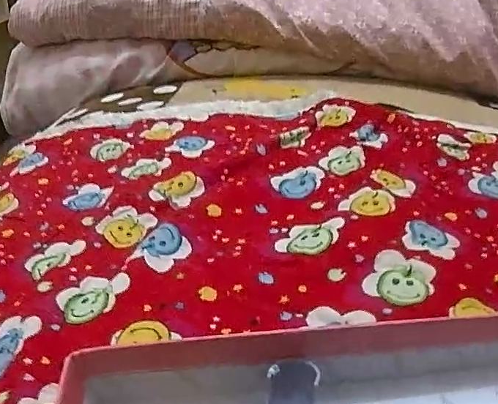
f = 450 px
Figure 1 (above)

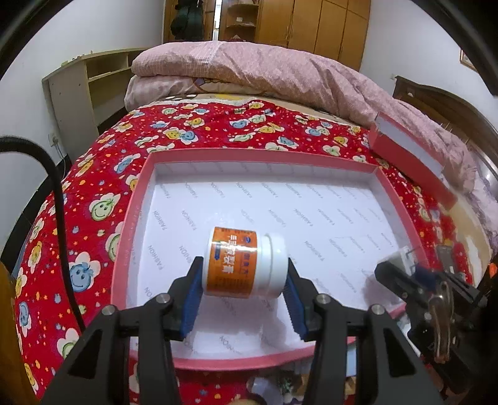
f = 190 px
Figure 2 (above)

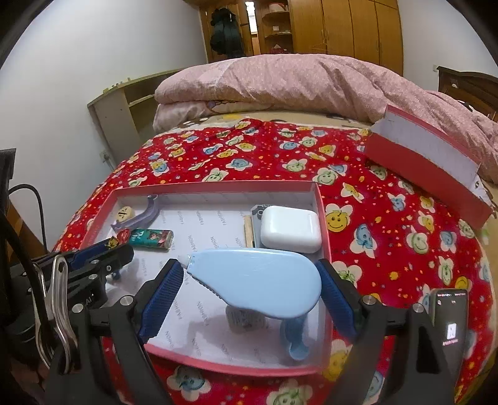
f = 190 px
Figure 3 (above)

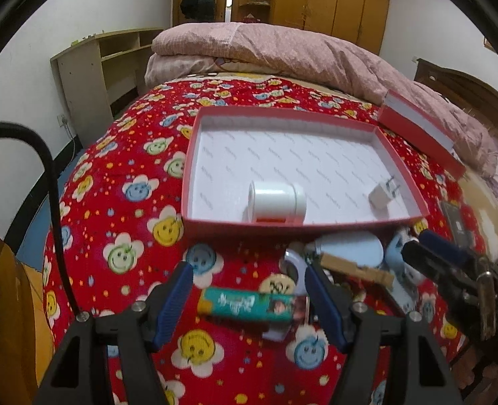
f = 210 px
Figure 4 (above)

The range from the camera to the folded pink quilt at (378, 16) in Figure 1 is 551 mm.
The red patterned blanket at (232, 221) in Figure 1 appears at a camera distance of 274 mm.
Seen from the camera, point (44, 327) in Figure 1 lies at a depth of 196 mm.
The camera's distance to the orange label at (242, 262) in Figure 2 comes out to 90 mm.
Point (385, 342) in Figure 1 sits 151 mm from the camera.
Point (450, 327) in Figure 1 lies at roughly 150 mm from the camera.
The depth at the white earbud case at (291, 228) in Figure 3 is 159 mm.
